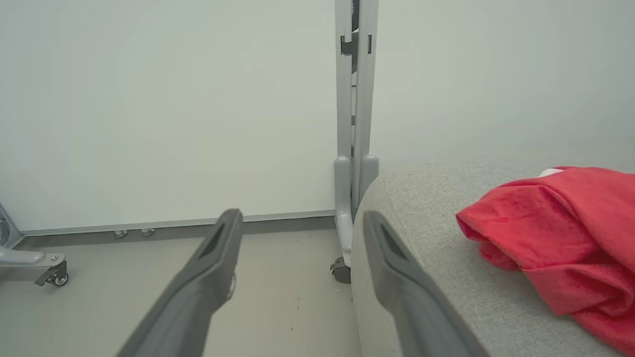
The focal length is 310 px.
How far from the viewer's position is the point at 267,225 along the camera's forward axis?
91.0 cm

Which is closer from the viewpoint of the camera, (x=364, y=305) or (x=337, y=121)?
(x=364, y=305)

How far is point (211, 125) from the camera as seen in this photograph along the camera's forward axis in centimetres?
70.0

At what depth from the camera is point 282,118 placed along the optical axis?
2.315ft

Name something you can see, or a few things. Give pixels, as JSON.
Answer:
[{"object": "seat", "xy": [451, 293]}]

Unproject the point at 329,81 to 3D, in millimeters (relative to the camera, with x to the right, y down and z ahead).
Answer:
(25, -212, 677)

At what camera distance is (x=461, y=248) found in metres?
0.30

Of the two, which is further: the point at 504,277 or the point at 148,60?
the point at 148,60

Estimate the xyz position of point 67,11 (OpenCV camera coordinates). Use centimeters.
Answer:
(-50.0, -33.7, 56.2)

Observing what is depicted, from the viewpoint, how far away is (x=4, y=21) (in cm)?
55.4

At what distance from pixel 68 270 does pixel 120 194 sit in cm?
27.0

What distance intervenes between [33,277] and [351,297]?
2.730 ft

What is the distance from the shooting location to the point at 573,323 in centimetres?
21.7

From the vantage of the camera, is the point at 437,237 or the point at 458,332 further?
the point at 437,237

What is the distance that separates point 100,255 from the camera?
81.2cm

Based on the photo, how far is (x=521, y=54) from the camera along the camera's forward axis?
2.207 feet

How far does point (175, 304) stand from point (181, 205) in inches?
31.51

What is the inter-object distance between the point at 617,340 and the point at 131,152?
848 millimetres
